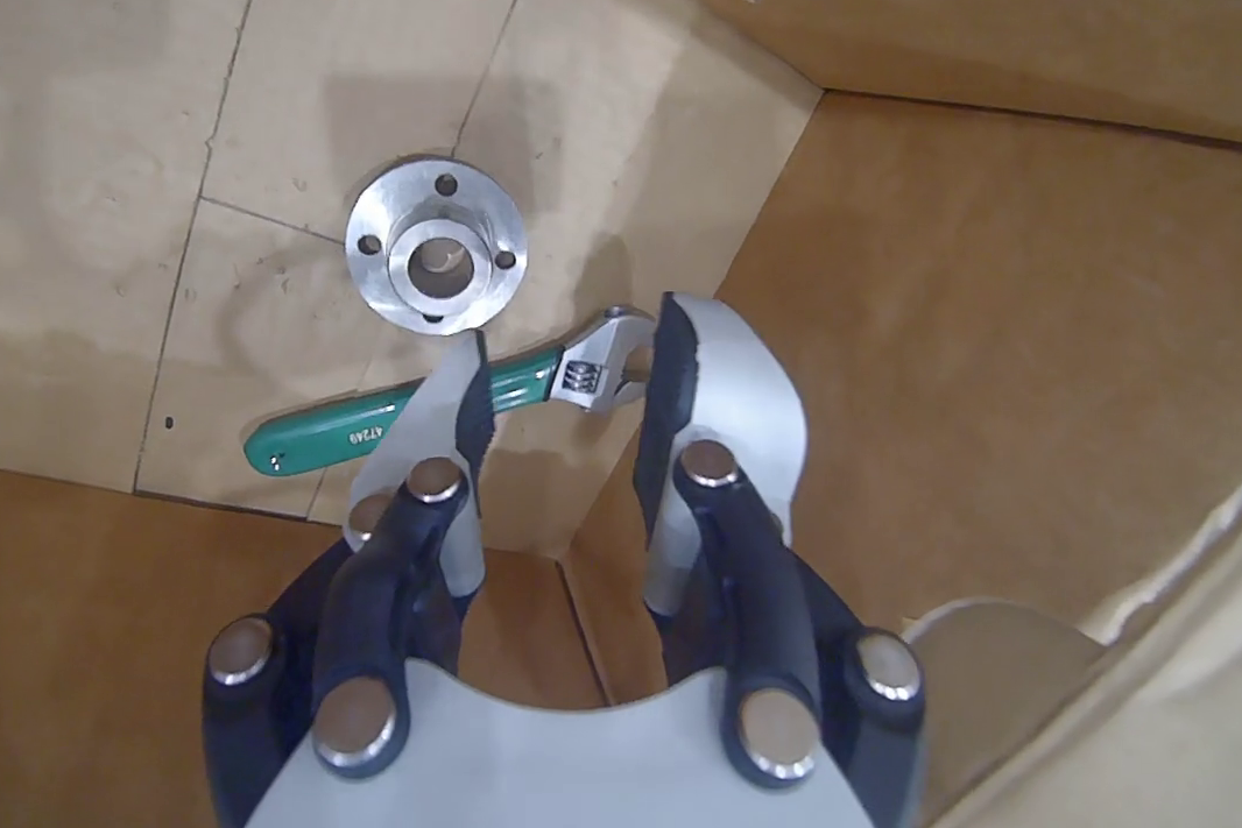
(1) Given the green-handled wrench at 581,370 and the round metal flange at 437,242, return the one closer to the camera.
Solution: the round metal flange
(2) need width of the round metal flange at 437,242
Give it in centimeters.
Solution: 6 cm
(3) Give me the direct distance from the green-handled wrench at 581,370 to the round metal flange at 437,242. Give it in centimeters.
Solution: 7 cm
